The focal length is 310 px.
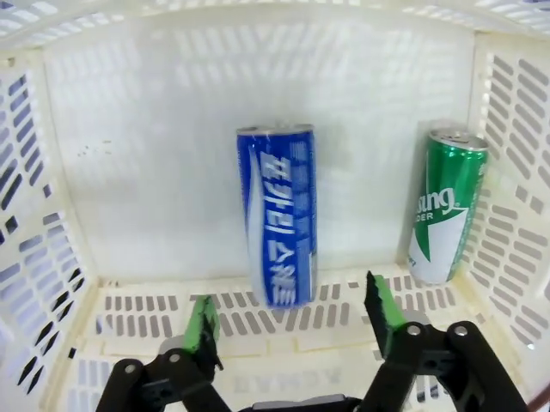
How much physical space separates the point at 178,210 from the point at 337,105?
15.5 cm

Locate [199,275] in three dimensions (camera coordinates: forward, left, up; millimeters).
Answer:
(291, 73, -61)

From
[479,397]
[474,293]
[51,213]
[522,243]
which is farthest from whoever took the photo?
[474,293]

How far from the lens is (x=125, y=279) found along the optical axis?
287mm

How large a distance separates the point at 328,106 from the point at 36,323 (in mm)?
276

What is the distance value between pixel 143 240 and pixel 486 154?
0.300 m

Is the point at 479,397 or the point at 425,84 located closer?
the point at 479,397

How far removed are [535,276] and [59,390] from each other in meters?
0.367

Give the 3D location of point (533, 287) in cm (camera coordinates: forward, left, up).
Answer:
(16.7, -18.9, -5.5)

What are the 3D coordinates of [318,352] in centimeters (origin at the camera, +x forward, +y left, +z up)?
(21.8, -3.2, -10.6)

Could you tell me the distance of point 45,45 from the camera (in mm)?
167

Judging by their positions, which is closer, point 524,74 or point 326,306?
point 524,74

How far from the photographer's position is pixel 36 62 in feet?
0.557

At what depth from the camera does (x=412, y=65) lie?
0.207 meters

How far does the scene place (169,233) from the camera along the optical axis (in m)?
0.266

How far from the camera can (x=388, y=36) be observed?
19.6 centimetres

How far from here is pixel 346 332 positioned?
0.764 feet

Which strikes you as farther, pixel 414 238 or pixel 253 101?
pixel 414 238

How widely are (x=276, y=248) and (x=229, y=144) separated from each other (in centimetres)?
8.6

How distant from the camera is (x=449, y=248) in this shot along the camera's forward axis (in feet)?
0.770

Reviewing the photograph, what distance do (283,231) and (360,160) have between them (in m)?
0.093

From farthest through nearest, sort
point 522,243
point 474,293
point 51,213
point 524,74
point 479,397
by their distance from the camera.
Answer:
point 474,293 > point 51,213 > point 522,243 > point 524,74 > point 479,397

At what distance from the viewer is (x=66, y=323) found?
21.2 cm
